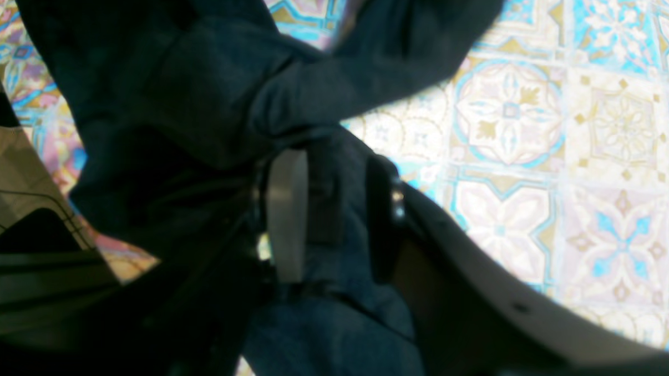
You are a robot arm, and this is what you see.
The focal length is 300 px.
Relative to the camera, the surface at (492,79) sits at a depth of 9.0 inches.
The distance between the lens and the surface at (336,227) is 7.2 inches.
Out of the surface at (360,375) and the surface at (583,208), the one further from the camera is the surface at (583,208).
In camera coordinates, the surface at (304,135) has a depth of 8.0 inches.
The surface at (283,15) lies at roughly 8.9 inches from the camera.
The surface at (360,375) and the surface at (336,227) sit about 3.3 inches from each other.
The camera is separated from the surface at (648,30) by 9.7 inches.
